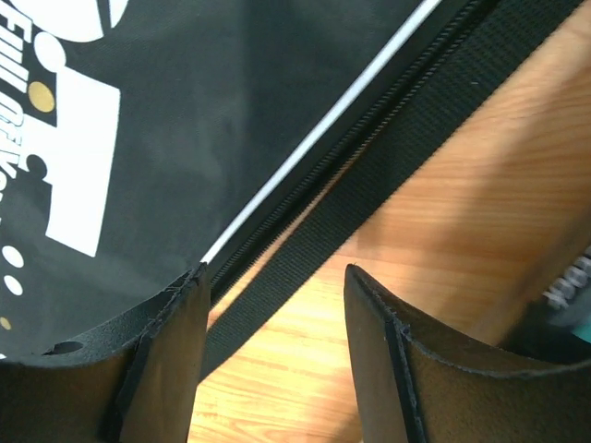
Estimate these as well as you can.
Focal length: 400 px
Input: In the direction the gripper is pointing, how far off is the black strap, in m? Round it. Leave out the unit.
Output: 0.03
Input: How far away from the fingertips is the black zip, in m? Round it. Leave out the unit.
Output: 0.05
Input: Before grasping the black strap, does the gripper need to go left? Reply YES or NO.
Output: NO
